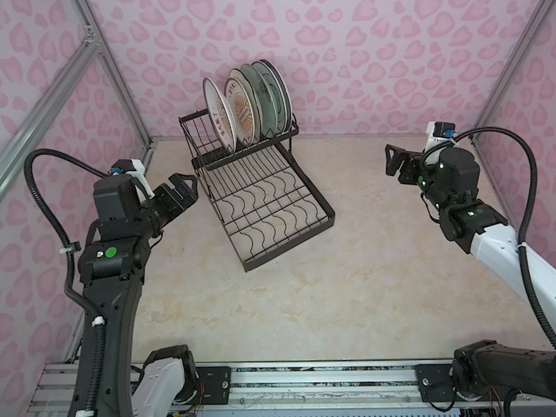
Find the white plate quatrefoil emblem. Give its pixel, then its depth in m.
(281, 124), 0.884 m
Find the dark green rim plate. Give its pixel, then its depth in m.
(289, 111), 0.856 m
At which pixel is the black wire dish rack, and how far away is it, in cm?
(275, 205), 103.5 cm
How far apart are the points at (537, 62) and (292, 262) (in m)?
0.88
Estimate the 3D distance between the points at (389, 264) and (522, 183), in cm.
49.8
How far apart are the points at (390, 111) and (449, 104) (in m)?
0.20
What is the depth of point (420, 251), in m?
0.95
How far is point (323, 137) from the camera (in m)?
1.25
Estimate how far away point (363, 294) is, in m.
0.88
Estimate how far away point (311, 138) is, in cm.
123.0
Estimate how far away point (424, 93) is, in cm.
114.0
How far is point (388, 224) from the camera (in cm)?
101.5
